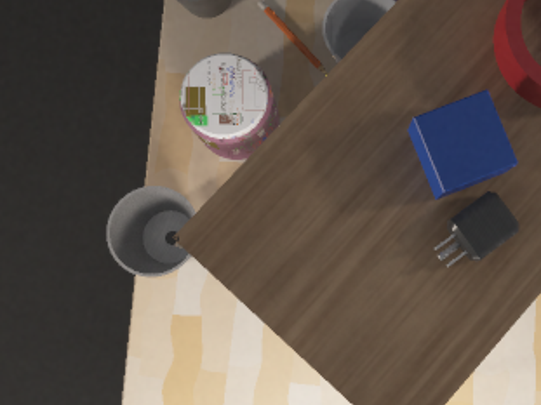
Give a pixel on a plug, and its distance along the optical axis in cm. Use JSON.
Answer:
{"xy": [479, 228], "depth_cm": 61.3}

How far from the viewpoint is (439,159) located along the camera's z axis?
0.598 meters

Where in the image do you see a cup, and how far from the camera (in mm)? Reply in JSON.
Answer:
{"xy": [146, 230], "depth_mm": 1115}

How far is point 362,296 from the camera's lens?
642 millimetres

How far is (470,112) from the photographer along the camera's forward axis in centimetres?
59.9

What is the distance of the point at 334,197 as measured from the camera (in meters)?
0.649

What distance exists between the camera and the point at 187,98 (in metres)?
0.980

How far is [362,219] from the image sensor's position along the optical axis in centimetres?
64.7

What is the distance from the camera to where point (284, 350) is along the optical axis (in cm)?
109.8
